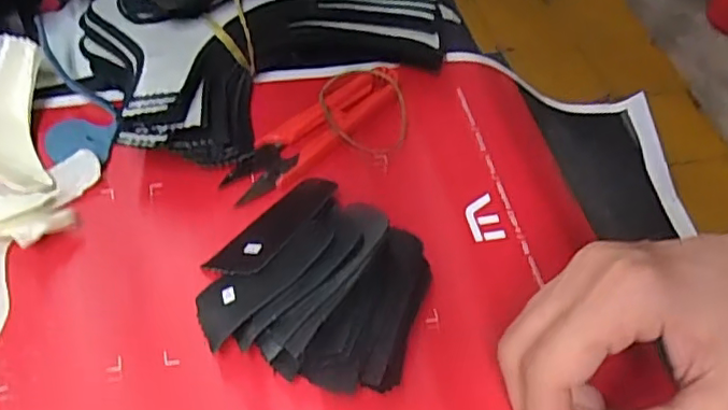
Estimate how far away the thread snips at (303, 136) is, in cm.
33.5
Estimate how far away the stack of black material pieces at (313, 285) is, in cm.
28.5
